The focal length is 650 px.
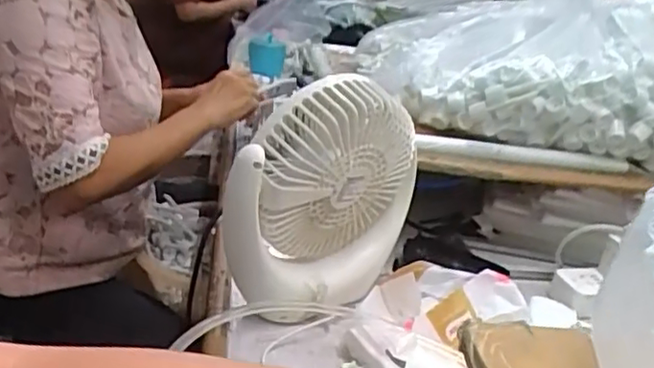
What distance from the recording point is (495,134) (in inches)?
29.08

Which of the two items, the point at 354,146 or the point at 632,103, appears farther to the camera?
the point at 632,103

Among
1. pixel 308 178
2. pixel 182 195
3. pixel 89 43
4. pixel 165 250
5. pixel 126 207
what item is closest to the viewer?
pixel 308 178

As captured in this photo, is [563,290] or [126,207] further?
[126,207]

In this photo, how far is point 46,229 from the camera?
0.910 metres

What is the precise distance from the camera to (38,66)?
732mm

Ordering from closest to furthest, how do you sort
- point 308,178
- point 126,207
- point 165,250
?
1. point 308,178
2. point 126,207
3. point 165,250

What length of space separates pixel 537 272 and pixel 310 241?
311 mm

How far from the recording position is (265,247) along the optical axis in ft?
1.882

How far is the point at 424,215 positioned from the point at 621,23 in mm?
338

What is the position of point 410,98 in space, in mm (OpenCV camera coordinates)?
(103, -105, 794)

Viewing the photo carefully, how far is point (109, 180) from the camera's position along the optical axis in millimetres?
815

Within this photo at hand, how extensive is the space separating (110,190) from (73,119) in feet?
0.390

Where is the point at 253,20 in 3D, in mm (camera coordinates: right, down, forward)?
(-259, -577, 2286)

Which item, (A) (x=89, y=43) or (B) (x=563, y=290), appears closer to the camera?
(B) (x=563, y=290)

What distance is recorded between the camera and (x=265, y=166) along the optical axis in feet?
1.691

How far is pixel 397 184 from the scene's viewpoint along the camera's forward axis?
0.609 metres

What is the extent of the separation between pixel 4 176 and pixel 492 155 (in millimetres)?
604

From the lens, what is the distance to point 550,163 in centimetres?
73.2

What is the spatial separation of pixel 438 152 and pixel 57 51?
0.445 m

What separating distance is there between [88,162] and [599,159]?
0.578 metres

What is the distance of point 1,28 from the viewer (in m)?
0.739

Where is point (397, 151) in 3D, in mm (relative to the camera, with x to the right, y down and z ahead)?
(62, -28, 571)
